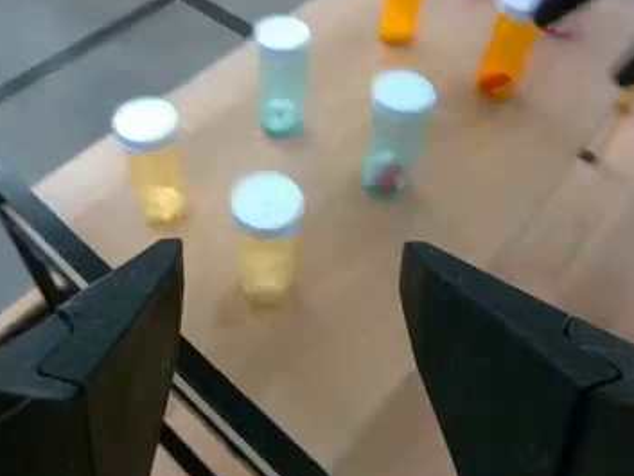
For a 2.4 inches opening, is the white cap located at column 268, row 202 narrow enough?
Yep.
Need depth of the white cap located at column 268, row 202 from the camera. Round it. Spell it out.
Eight inches.
